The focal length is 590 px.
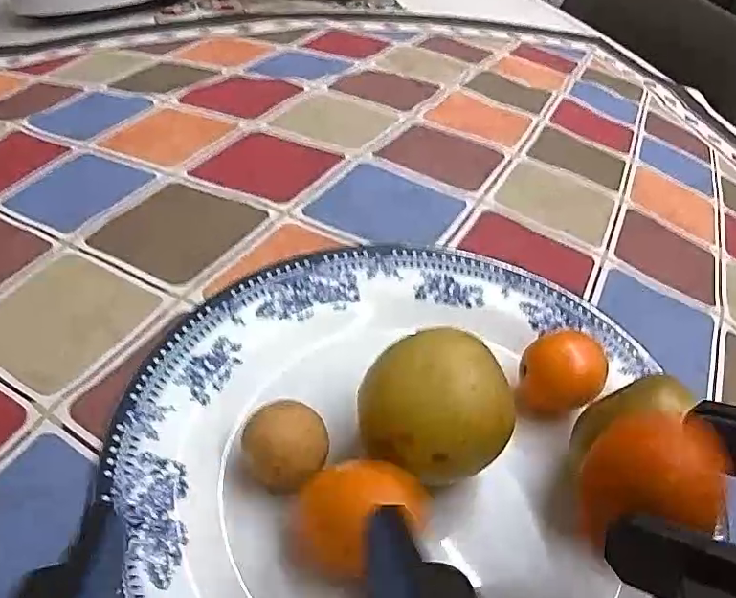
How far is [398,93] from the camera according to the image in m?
0.432

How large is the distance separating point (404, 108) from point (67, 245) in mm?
253

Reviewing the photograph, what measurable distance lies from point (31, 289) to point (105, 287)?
0.037 meters

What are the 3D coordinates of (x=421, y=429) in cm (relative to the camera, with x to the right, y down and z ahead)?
(1.6, 3.6, 16.3)

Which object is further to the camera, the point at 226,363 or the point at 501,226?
the point at 501,226

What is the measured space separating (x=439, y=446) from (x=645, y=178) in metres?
0.323

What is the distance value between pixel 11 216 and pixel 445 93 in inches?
12.80

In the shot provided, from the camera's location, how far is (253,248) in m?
0.272

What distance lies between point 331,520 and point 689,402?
12.0cm

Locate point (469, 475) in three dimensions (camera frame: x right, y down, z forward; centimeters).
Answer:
(3.3, 5.3, 17.6)

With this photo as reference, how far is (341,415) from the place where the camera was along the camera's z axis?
0.202 metres

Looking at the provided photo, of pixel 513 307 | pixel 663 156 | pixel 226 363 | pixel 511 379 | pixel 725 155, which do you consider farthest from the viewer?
pixel 725 155

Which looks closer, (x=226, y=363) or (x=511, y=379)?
(x=226, y=363)

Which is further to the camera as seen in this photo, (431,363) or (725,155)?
(725,155)

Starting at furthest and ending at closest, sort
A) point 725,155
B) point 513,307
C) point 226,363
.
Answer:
point 725,155 > point 513,307 > point 226,363

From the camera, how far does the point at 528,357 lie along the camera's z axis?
0.692ft

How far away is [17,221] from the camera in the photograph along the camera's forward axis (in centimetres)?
27.3

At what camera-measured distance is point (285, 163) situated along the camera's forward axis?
334 millimetres

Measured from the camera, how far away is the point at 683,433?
0.126 meters

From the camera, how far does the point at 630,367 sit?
22.8 centimetres

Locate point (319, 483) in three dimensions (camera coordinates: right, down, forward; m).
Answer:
(-0.013, 0.051, 0.158)

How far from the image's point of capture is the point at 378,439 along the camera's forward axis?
169 mm

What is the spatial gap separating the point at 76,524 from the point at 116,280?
0.392ft
